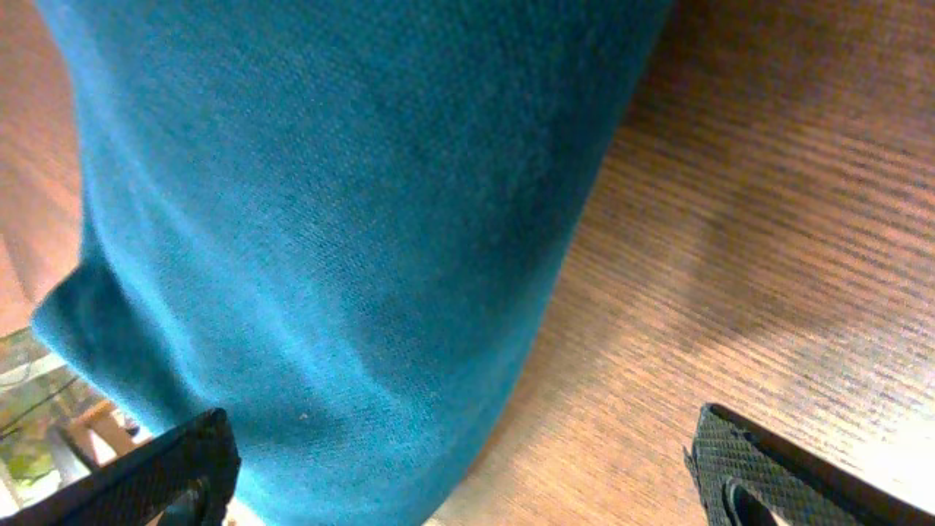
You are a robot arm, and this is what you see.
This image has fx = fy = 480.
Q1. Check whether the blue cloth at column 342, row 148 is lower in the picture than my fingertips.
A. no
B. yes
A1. A. no

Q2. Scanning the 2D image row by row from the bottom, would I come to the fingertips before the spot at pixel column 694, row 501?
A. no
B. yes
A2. A. no

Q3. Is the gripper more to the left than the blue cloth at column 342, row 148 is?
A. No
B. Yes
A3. A. No

